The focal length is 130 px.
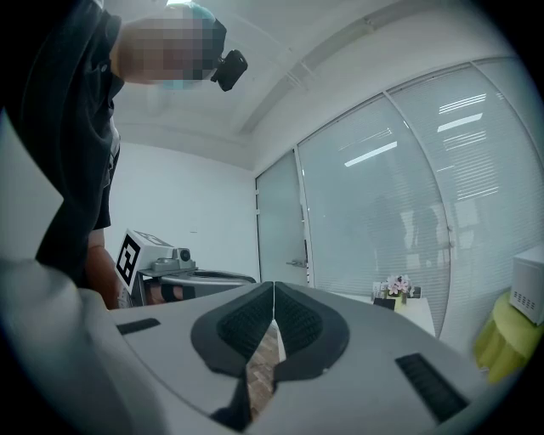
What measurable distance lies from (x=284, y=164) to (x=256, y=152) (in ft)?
2.89

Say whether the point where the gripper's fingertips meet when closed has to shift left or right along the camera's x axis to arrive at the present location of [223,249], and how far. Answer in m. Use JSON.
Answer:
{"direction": "left", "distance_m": 0.657}

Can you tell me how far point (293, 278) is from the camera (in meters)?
1.30

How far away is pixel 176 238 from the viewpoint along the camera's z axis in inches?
52.14

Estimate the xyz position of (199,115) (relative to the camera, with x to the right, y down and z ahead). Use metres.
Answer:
(-1.334, -1.850, 1.774)

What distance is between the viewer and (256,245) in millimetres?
1904

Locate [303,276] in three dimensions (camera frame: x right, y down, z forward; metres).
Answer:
(0.299, 0.593, 1.203)

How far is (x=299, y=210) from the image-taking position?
1.32 metres

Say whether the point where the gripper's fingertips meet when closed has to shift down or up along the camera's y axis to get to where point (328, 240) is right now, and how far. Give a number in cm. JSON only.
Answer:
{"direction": "down", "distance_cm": 15.3}

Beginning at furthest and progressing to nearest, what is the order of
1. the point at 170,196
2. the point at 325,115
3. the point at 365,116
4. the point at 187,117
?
the point at 187,117
the point at 170,196
the point at 325,115
the point at 365,116

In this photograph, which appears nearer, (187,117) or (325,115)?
(325,115)

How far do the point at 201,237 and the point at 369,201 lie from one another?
1.79 metres

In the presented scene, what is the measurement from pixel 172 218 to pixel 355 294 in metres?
2.02

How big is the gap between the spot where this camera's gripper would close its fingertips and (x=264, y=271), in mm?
1778

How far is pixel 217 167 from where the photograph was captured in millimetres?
1804

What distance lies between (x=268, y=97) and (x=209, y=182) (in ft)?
5.69

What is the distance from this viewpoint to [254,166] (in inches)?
84.97

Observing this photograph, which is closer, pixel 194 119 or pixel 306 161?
pixel 306 161

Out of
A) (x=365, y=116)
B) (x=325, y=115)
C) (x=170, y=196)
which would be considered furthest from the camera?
(x=170, y=196)

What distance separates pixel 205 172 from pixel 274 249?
1450 millimetres

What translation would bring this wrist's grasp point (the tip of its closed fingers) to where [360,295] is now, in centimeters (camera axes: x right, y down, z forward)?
(67.2, 54.0, 67.1)

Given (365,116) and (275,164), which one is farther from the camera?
(275,164)

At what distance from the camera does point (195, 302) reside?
6.5 cm

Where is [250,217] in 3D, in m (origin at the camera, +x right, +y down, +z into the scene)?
(-0.349, -0.003, 1.952)

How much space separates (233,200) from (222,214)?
0.928ft

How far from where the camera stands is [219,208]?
67.43 inches

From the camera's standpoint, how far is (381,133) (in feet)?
2.32
